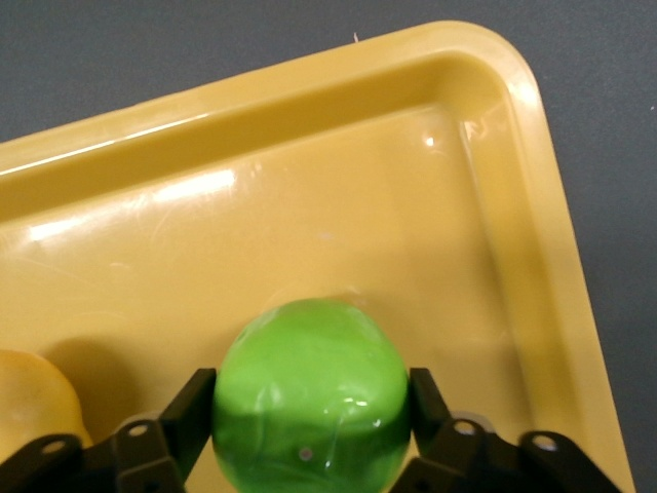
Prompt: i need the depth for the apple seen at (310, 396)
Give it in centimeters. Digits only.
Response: 12.1

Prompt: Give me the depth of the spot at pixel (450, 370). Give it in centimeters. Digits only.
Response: 18.7

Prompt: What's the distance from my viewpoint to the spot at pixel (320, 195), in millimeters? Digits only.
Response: 184

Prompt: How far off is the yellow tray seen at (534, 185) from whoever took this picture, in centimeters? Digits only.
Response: 16.0

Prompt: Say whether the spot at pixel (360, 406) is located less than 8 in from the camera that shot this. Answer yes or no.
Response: yes

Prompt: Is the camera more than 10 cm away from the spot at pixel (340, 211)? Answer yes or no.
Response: yes

